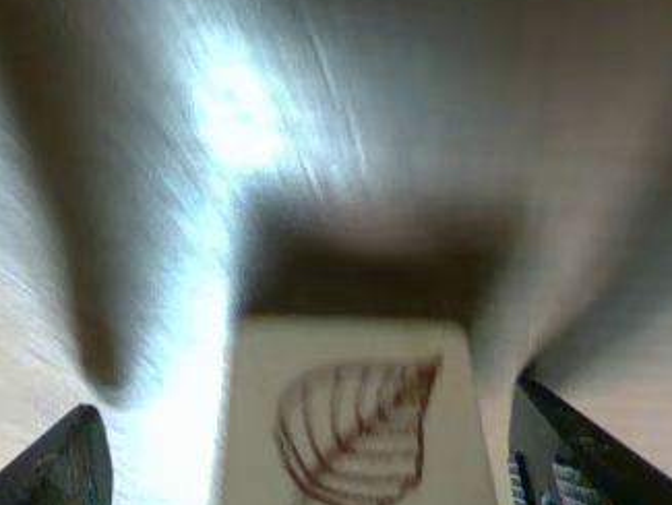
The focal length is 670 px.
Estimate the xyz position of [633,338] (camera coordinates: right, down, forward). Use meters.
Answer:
(0.038, 0.011, 0.089)

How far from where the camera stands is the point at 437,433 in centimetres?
7.3

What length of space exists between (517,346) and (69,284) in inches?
2.24

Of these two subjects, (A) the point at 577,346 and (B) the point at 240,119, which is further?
(A) the point at 577,346

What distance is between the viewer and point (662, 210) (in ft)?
0.23

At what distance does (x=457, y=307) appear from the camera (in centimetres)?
8.3

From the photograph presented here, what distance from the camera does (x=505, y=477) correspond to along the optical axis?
0.07 m

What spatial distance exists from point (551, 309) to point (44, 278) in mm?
61

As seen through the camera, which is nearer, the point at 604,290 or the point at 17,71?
the point at 17,71

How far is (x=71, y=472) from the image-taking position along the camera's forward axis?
7.8 cm

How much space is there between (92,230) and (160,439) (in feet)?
0.17

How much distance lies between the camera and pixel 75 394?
3.84 inches

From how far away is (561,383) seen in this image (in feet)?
0.32

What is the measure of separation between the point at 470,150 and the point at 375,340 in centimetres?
2.6

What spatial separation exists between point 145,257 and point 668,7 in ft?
0.18

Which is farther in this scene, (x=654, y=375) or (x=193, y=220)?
(x=654, y=375)

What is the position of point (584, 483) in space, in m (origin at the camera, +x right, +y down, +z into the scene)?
(0.025, 0.024, 0.073)

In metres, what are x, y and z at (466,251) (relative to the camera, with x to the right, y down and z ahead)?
(0.014, 0.000, 0.075)

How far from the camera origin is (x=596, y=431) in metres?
0.08

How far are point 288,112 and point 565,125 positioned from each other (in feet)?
0.08

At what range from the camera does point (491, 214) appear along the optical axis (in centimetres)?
7.0
